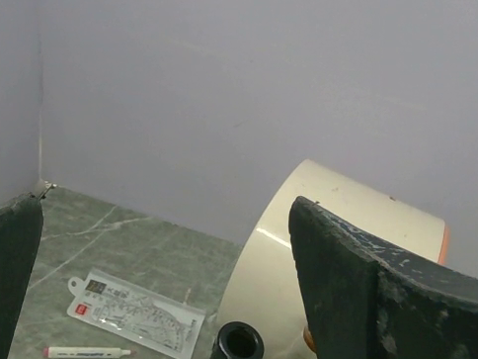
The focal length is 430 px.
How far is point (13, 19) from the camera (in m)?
0.558
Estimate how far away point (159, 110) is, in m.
0.648
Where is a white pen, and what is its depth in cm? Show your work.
Location: (52, 352)
Edges: (43, 352), (132, 354)
Apparent size = sqrt((132 - 43)^2 + (354 - 352)^2) = 89 px
True size: about 10.9 cm
Distance = focal length * true size / apparent size = 430 * 10.9 / 89 = 52.7 cm
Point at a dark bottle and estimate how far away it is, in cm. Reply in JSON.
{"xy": [236, 355], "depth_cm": 26.8}
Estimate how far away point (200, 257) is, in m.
0.686
